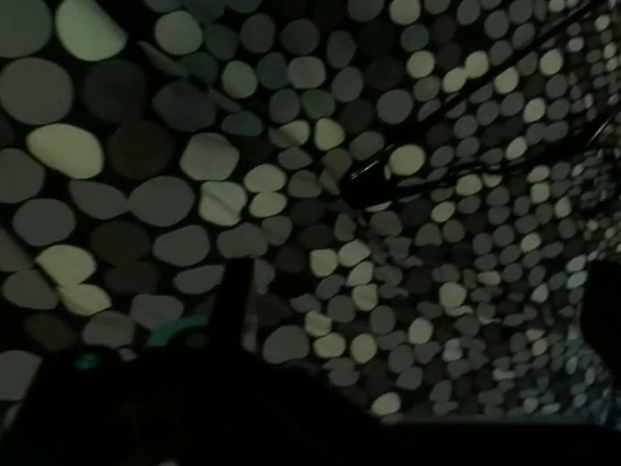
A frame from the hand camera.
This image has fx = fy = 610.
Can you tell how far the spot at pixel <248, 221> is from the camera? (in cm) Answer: 49.2 cm
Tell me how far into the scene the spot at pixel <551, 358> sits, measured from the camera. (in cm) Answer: 70.4 cm
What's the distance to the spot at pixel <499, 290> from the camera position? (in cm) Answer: 62.7 cm
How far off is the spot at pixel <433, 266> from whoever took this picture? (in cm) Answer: 59.3 cm
